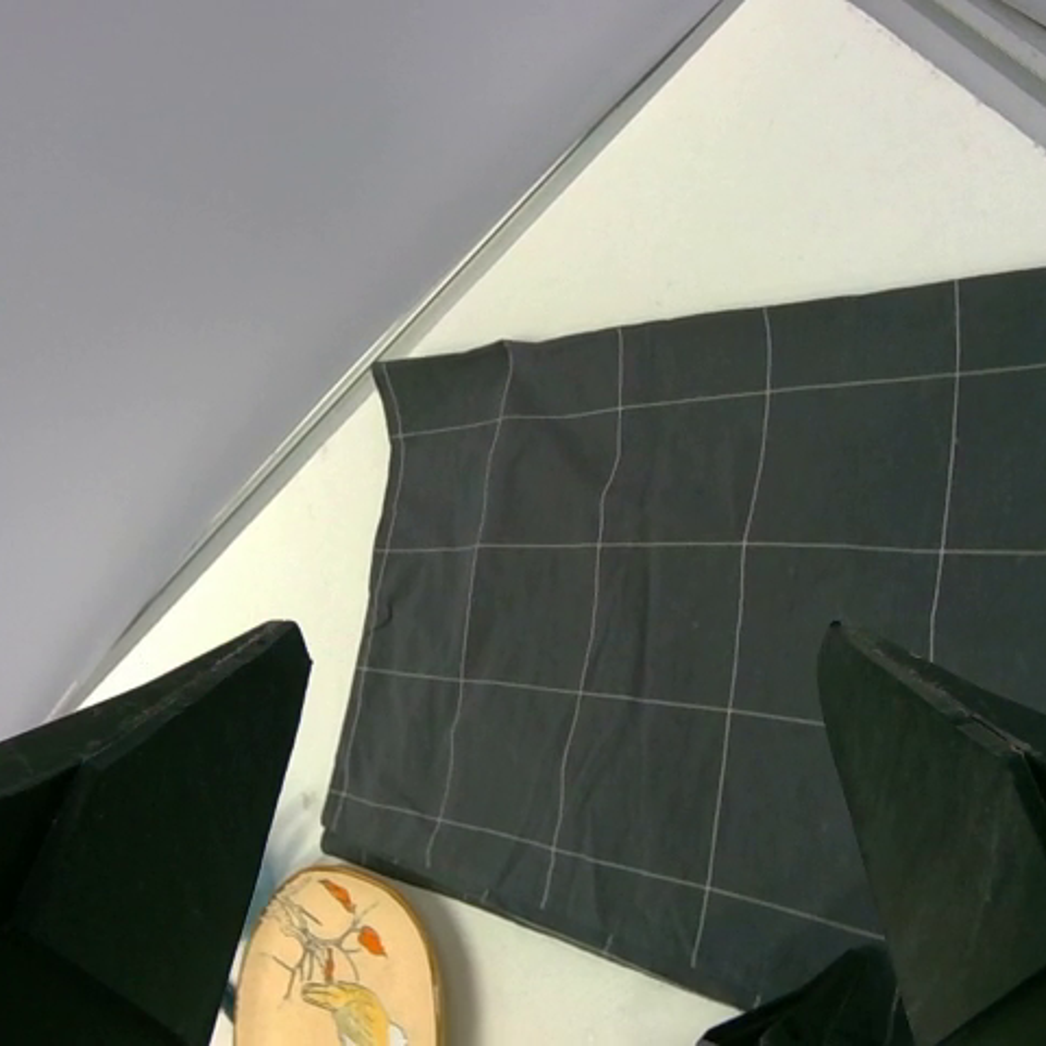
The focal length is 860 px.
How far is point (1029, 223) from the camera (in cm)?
41.4
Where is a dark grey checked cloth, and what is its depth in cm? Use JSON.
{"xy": [635, 521], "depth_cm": 50.7}
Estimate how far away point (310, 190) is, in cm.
58.8
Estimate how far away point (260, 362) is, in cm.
68.8
